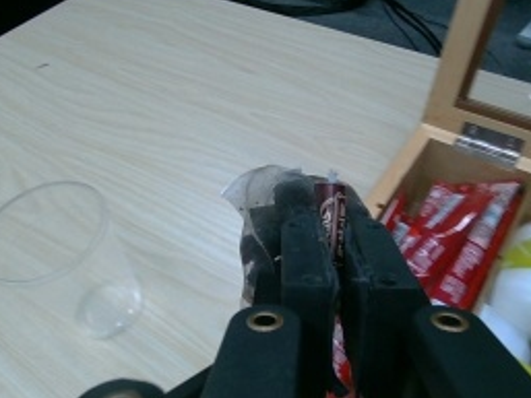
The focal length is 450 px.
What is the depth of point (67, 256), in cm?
29.6
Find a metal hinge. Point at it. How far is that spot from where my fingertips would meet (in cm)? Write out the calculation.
Where the fingertips would meet: pixel (326, 246), depth: about 11.2 cm
Metal hinge: pixel (492, 145), depth: about 28.2 cm
Ahead = object depth - fingertip depth = 28.2 - 11.2 = 17.0 cm
Right of the fingertips: about 11.9 cm
Down from the fingertips: about -5.4 cm
Straight-line distance = sqrt(ahead^2 + right^2 + down^2) = sqrt(17.0^2 + 11.9^2 + (-5.4)^2) = 21.4 cm
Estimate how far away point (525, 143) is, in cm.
27.3
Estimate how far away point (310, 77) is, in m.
0.465
